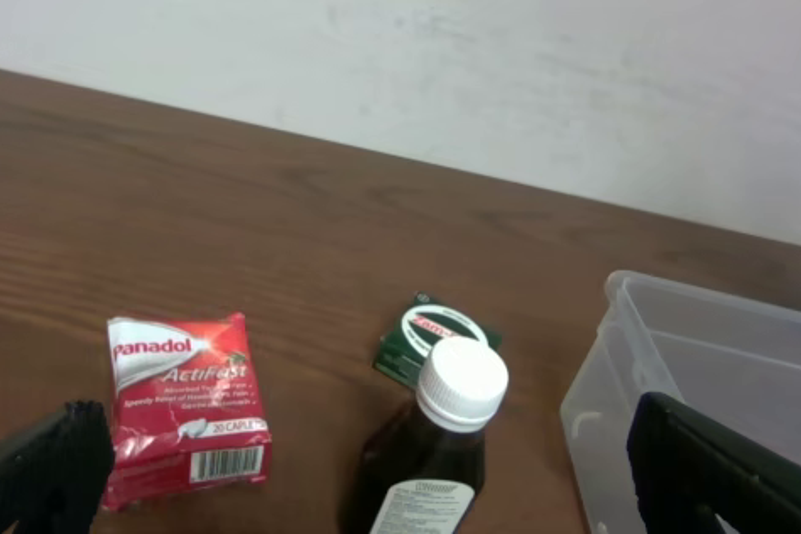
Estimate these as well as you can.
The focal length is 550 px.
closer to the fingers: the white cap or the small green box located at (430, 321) the white cap
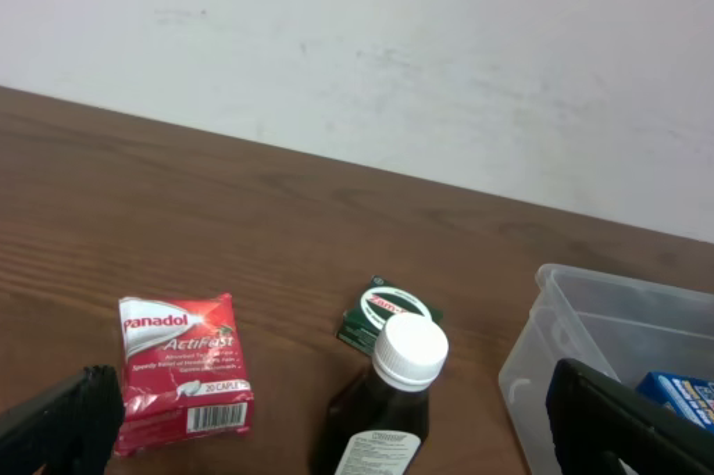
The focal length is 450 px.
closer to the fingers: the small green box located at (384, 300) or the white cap the white cap
